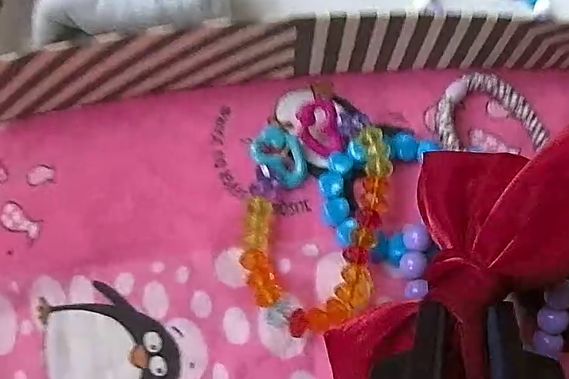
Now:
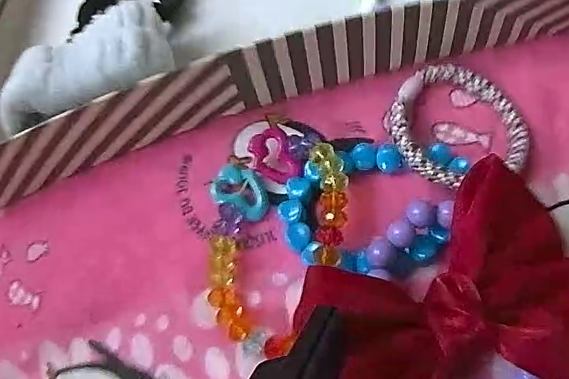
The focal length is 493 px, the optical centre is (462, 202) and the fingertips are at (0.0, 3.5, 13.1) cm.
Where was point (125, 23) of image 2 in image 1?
out of view
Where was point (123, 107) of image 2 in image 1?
[176, 45]
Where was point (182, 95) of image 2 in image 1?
[240, 46]
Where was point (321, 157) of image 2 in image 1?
[369, 139]
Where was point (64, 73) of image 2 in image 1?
out of view
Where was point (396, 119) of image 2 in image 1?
[443, 117]
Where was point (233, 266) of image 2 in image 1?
[268, 230]
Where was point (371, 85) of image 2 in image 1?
[417, 79]
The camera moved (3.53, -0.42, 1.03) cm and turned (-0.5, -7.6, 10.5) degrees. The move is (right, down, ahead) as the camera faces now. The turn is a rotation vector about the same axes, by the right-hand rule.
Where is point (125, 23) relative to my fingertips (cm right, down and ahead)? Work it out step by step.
In image 1: out of view, so can't triangulate
Depth ≈ 15.3 cm
Right of the camera ≈ -13.4 cm
Down from the camera ≈ -7.1 cm
From the fingertips = (right, down, depth) - fingertips = (-13.4, -7.1, 15.3) - (0.0, 3.5, 13.1) = (-13.4, -10.6, 2.2) cm
If I closed now, would that point be between the fingertips? no
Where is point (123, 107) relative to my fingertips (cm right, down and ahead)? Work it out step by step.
In image 1: (176, 45)
Lens distortion: too large to triangulate
Depth ≈ 14.5 cm
Right of the camera ≈ -12.2 cm
Down from the camera ≈ -3.4 cm
From the fingertips = (right, down, depth) - fingertips = (-12.2, -3.4, 14.5) - (0.0, 3.5, 13.1) = (-12.2, -6.9, 1.4) cm
If I closed now, would that point be between the fingertips? no
